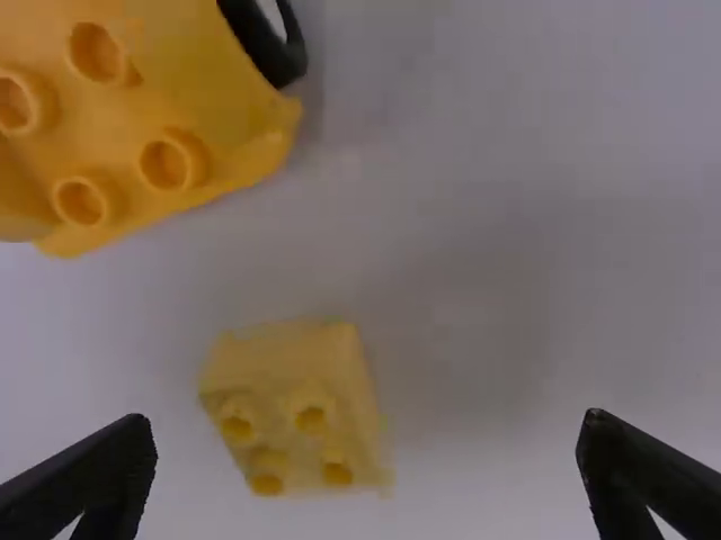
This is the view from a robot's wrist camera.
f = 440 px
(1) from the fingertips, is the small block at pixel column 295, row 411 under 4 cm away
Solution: yes
